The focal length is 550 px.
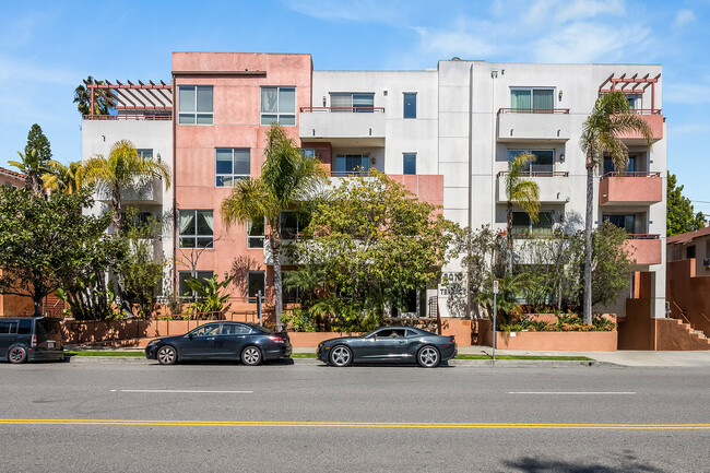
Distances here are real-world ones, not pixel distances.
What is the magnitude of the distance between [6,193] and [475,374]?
54.5 ft

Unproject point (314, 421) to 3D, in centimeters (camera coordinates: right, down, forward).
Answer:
(-68, 308, 912)

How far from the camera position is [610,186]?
78.3ft

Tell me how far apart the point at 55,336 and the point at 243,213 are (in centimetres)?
764

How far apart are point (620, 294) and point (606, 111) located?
944 cm

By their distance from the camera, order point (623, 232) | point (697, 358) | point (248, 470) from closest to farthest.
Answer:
point (248, 470)
point (697, 358)
point (623, 232)

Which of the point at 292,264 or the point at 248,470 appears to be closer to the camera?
the point at 248,470

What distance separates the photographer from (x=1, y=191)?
62.6ft

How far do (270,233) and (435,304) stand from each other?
324 inches

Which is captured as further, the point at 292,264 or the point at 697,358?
the point at 292,264

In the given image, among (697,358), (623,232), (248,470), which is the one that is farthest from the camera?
(623,232)

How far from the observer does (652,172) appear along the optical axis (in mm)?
25141

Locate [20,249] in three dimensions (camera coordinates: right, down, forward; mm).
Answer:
(-11158, 437, 18234)

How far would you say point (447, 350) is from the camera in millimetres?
16422

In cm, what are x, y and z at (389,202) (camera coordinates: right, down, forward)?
(131, -129, 2089)

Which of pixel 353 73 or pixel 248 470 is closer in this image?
pixel 248 470

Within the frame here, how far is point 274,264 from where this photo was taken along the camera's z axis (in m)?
22.0

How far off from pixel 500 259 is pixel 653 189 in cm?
738

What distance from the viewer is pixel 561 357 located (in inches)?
724

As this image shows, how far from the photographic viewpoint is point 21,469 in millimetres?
6656

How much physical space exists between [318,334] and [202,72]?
1324 cm

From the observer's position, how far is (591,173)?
21703 millimetres

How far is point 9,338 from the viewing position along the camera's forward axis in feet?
54.6
